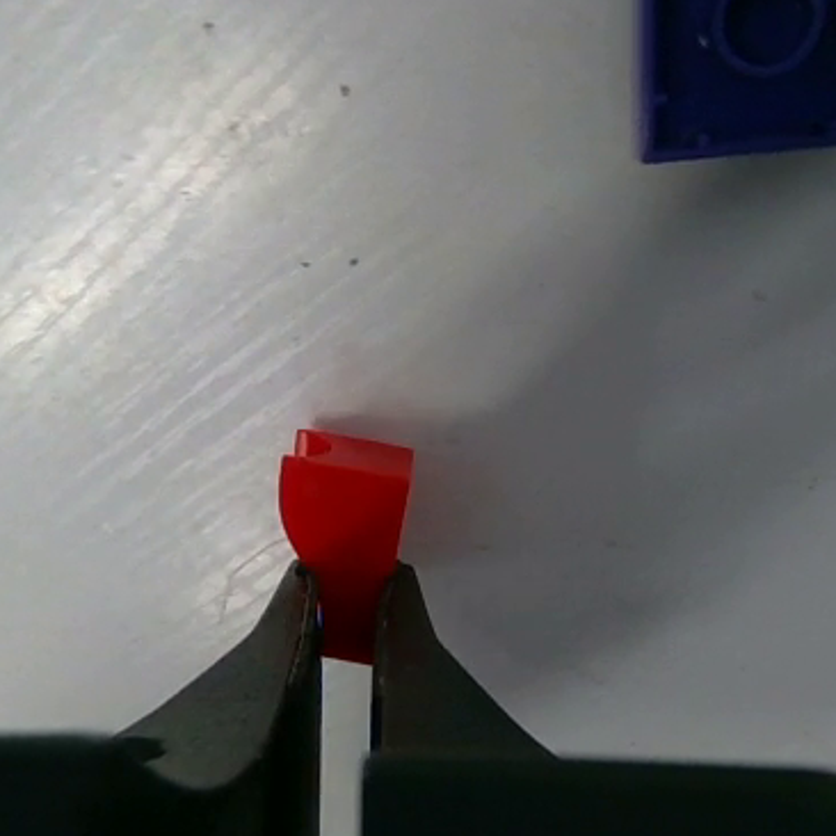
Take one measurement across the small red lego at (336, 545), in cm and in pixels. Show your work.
Actual span ~ 1.7 cm
Endpoints: (285, 536), (397, 557)
Apparent span = sqrt((397 - 285)**2 + (557 - 536)**2) = 114 px
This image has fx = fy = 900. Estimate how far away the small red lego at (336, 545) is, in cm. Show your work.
Depth = focal length * actual span / apparent span = 900 * 1.7 / 114 = 13.4 cm
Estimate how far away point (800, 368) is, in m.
0.135
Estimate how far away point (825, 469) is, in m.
0.141
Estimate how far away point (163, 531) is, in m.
0.159
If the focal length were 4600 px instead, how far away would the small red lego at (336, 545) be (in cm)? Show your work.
Depth = focal length * actual span / apparent span = 4600 * 1.7 / 114 = 68.6 cm
